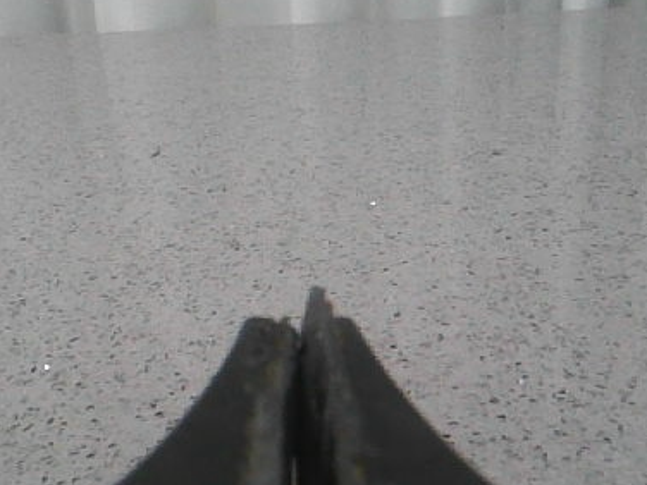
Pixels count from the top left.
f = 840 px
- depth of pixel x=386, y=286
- 31.6 cm or so.
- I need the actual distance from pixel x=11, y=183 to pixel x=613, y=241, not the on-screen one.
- About 28.7 cm.
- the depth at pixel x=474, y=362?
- Maybe 27.2 cm.
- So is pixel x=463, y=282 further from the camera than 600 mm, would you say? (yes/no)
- no
